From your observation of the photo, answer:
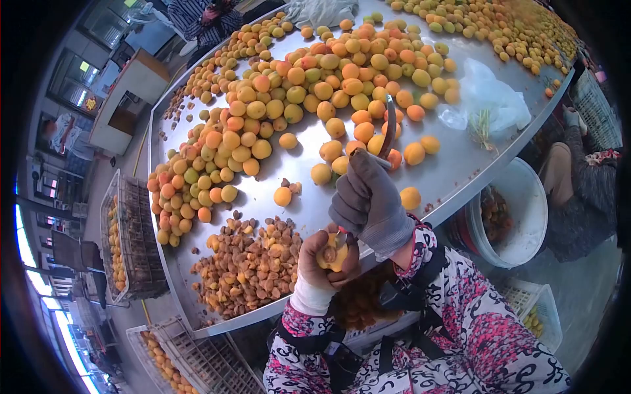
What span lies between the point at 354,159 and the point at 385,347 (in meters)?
0.441

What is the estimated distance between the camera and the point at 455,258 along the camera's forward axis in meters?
0.228

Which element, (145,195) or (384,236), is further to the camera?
(145,195)

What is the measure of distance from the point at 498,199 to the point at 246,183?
0.842 meters

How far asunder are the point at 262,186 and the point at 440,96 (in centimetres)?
51.1

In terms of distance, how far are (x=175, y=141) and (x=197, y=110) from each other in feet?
0.497

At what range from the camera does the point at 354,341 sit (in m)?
0.472

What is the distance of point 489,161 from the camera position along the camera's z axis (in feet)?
1.131

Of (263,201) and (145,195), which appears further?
(145,195)

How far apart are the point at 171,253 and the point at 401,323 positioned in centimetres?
71.8

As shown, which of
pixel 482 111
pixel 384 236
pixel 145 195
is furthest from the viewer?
pixel 145 195

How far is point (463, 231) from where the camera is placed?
1.620ft

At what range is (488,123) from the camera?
1.109 feet

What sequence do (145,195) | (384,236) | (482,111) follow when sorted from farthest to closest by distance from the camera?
1. (145,195)
2. (482,111)
3. (384,236)

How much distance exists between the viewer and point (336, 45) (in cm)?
39.5

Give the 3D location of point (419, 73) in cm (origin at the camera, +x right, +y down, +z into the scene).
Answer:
(23.7, -31.9, 38.4)

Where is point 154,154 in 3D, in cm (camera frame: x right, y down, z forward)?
(-72.0, -20.0, 61.0)

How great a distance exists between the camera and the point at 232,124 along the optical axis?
40.4 centimetres

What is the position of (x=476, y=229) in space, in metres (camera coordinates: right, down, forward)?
(0.377, 0.068, 0.391)

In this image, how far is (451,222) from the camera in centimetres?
58.1

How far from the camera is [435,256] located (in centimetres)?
21.8

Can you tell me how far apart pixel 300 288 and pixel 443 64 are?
62.3 centimetres

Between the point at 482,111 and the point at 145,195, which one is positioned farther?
the point at 145,195
